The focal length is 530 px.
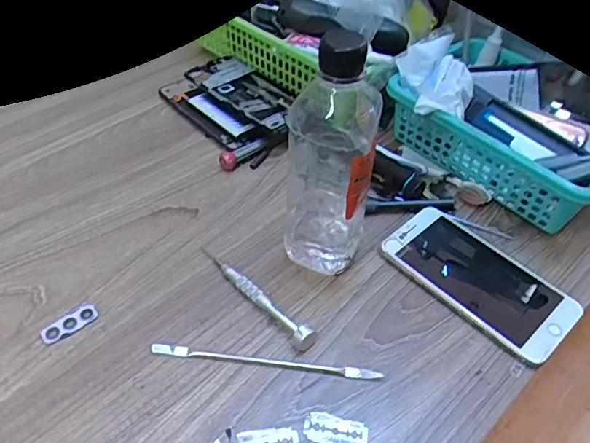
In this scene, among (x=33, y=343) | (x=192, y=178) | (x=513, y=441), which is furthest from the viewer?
(x=513, y=441)

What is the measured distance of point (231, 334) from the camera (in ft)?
1.331

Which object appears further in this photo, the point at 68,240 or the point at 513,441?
the point at 513,441

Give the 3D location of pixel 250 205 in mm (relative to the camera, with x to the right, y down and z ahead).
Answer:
(-42, -15, 503)

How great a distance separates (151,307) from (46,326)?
77mm

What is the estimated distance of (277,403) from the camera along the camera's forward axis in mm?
370

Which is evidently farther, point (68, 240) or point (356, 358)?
point (68, 240)

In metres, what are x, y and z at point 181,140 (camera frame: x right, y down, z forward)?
(-0.120, -0.085, 0.564)

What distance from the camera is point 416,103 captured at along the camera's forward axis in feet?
1.668

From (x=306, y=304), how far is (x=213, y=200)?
5.71 inches

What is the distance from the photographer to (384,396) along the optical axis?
376 mm

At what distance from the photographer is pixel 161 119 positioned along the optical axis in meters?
0.585

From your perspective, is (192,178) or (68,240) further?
(192,178)

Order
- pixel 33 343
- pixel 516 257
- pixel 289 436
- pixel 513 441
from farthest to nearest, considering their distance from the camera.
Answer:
pixel 513 441, pixel 516 257, pixel 33 343, pixel 289 436

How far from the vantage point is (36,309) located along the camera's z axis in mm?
414

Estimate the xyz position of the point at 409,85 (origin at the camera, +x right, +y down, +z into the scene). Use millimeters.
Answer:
(114, -135, 528)

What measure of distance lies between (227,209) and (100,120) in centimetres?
19.1

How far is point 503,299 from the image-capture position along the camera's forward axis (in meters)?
0.864

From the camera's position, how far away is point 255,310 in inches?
16.58

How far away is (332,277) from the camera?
0.447 m

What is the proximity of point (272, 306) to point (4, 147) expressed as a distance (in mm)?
337

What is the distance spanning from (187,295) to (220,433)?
0.117 metres

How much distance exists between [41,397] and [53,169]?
242mm
